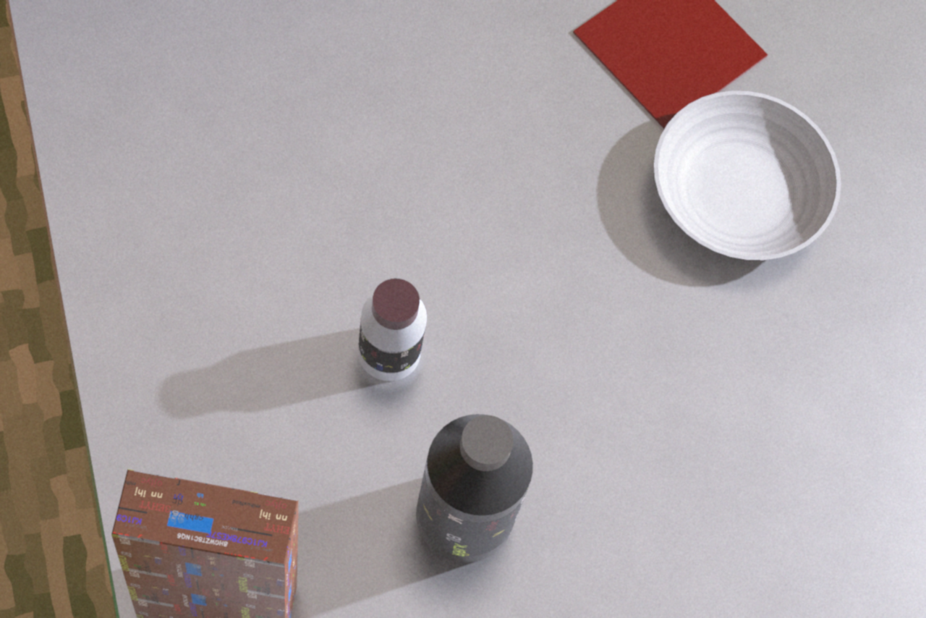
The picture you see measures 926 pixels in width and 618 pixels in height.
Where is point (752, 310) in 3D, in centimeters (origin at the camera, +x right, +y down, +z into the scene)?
(20.0, 0.1, 129.7)

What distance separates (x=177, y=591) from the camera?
43.24 inches

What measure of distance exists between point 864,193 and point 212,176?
0.463 meters

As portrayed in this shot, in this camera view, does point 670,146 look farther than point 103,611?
No

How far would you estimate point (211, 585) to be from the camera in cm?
107.3

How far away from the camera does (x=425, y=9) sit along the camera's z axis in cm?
136.9

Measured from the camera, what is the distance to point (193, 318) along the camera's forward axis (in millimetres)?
1259

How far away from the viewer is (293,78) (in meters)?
1.337

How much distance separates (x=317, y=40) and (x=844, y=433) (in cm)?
46.5

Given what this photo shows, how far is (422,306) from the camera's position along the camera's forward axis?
3.953 ft

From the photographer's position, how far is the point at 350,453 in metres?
1.232

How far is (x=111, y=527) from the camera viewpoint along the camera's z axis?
1.199 metres

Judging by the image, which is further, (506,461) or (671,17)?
(671,17)

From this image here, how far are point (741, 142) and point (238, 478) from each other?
0.433 metres

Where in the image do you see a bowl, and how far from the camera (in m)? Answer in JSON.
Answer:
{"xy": [747, 175], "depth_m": 1.334}

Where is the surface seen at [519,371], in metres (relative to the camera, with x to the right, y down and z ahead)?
(0.038, 0.042, 1.265)

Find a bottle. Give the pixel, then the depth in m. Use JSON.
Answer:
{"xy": [391, 331], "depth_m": 1.188}

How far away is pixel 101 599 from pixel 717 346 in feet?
2.750

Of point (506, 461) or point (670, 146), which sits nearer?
point (506, 461)
